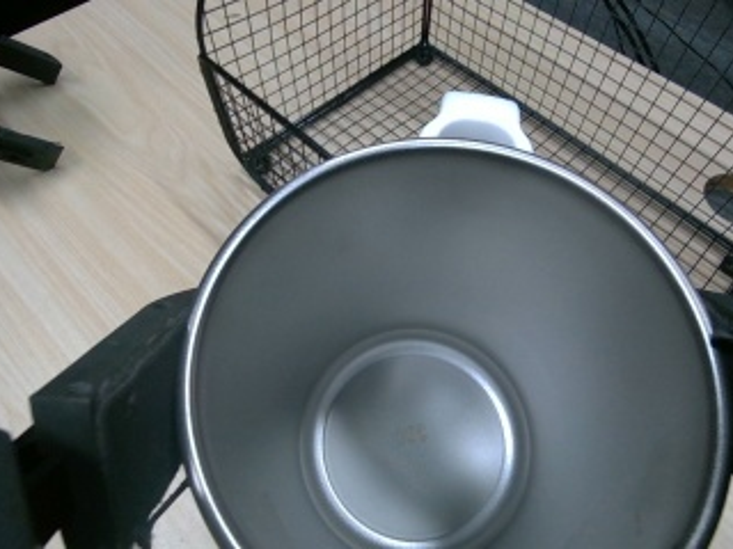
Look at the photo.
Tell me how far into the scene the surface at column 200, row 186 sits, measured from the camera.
375 mm.
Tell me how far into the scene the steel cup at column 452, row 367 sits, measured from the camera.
106 mm.
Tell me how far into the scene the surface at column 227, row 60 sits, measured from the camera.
442 mm.
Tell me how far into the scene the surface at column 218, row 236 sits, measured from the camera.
353 mm.
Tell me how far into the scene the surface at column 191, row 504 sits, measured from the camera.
267 mm.
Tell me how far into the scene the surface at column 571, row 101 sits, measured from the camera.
409 mm.
